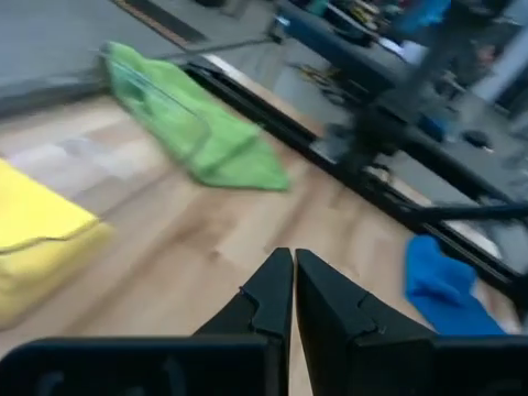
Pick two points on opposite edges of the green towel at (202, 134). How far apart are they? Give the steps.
True size ≈ 31.3 cm
Endpoints: (106, 63), (276, 189)
Size in pixels = sqrt((276 - 106)^2 + (189 - 63)^2) = 212 px
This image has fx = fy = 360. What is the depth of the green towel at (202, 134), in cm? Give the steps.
Distance from the camera = focal length * true size / size in pixels = 360 * 31.3 / 212 = 53.2 cm
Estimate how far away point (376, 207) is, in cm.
64.0
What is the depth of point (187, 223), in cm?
40.7
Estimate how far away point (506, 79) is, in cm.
398.1
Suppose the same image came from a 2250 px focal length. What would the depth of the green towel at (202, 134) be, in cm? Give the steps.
Distance from the camera = focal length * true size / size in pixels = 2250 * 31.3 / 212 = 332.2 cm
